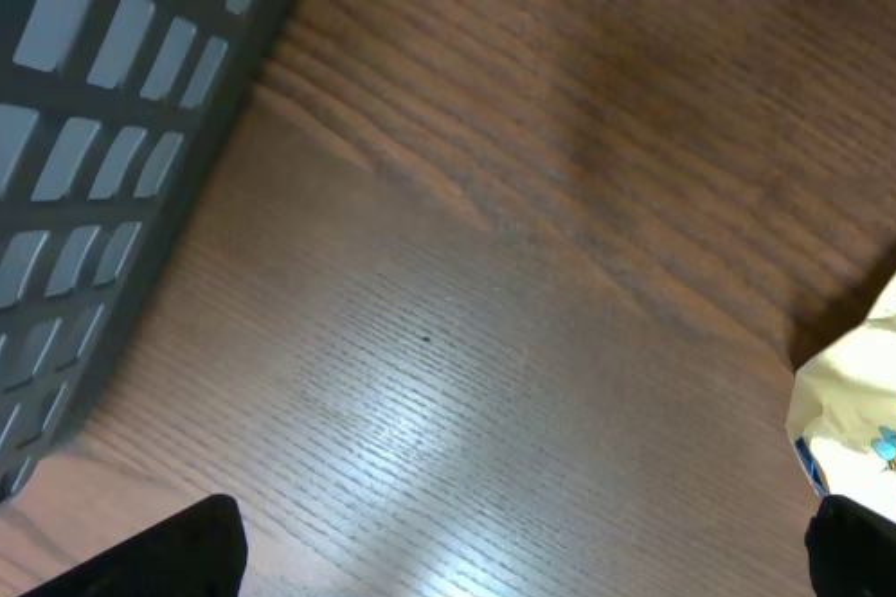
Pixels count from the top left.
gripper advance to level with the grey basket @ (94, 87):
0.09 m
the grey basket height off gripper centerline, wrist view:
up: 0.06 m
lateral correction for the grey basket:
left: 0.11 m
